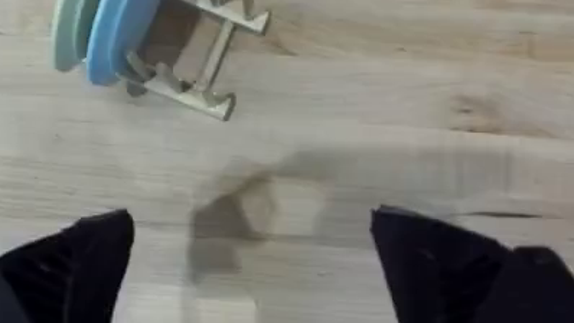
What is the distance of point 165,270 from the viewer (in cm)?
37.7

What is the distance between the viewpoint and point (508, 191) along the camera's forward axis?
39.4cm

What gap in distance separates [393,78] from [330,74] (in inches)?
1.78

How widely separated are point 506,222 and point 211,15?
263 mm

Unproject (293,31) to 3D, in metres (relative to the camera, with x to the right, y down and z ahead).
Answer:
(0.004, -0.096, 0.394)

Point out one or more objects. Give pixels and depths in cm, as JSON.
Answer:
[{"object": "rack", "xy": [219, 55], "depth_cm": 38.4}, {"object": "standing plates", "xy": [113, 2], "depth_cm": 27.5}]

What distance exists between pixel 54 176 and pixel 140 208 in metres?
0.068

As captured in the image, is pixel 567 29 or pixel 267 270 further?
pixel 567 29

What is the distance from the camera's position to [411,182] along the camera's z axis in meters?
0.391

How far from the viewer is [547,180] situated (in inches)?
15.59

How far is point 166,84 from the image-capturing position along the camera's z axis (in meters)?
0.370

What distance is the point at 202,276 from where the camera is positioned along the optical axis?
37.8 centimetres

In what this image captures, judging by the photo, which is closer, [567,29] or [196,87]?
[196,87]

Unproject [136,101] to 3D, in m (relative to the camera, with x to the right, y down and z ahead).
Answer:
(-0.111, -0.044, 0.385)

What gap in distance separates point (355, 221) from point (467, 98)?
121mm

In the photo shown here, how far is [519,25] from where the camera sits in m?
0.403

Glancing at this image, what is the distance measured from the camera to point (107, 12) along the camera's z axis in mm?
275
